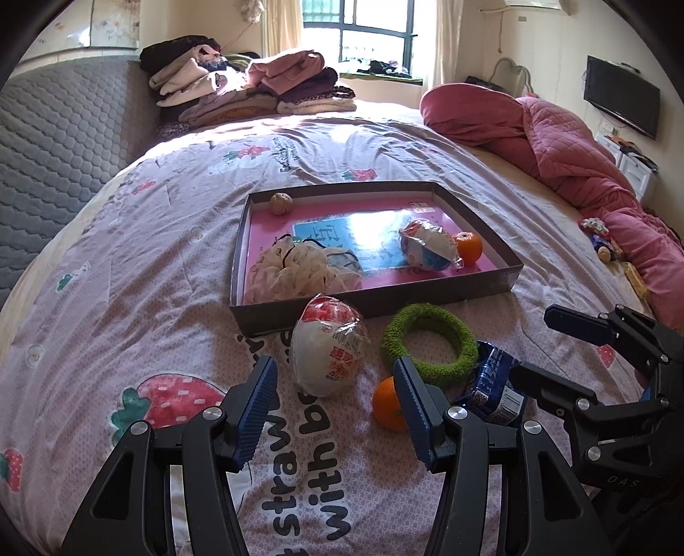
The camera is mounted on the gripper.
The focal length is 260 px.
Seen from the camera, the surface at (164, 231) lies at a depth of 0.329 meters.
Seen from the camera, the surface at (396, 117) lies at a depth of 0.955 meters.
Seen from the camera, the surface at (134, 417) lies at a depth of 0.147 meters.
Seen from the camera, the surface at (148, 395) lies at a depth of 0.161 meters.
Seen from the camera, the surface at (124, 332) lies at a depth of 0.208 meters.
